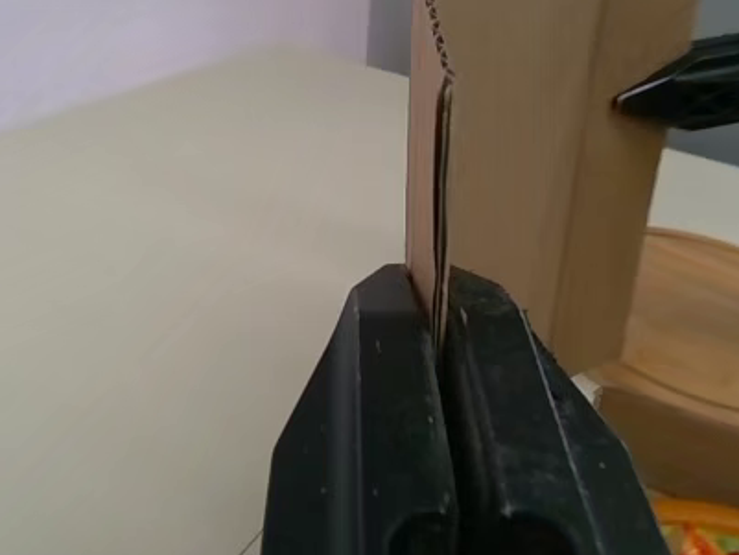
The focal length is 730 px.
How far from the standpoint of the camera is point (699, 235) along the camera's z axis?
1.699 ft

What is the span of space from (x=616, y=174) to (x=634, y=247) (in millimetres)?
41

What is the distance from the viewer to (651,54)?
0.255 meters

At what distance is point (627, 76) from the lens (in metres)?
0.256

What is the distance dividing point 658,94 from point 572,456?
0.228 meters

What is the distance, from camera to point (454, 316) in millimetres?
77

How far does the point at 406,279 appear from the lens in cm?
8.4

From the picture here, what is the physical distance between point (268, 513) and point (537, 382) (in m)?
0.027

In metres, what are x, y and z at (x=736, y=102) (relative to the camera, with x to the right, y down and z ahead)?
(0.134, -0.064, 0.259)

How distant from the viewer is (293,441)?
0.065 m

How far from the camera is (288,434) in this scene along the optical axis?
6.6cm

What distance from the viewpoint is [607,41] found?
0.806 feet

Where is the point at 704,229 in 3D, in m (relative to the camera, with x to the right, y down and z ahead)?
(0.253, -0.037, 0.546)

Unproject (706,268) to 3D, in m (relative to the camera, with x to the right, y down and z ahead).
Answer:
(0.221, -0.007, 0.476)

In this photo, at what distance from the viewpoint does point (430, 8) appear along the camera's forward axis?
0.254ft
